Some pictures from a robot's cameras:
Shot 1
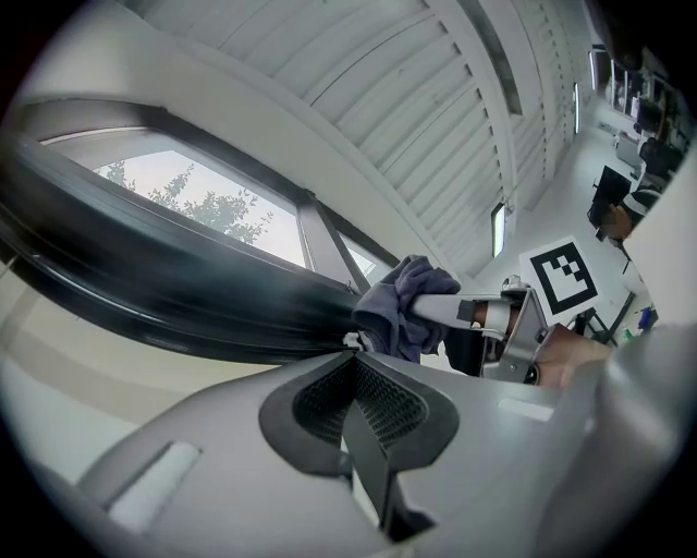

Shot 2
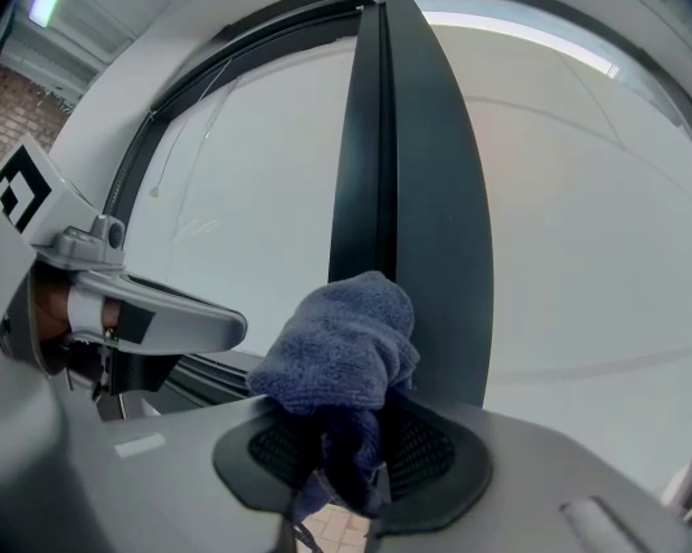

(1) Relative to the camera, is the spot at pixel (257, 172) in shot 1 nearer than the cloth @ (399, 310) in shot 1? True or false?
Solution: false
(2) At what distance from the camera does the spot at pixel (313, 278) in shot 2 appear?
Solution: Approximately 23.4 cm.
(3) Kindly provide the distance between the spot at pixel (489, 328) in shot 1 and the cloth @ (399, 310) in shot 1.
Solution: Straight line: 8.8 cm.
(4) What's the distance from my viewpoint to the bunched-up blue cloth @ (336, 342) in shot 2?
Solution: About 6.7 cm from the camera.
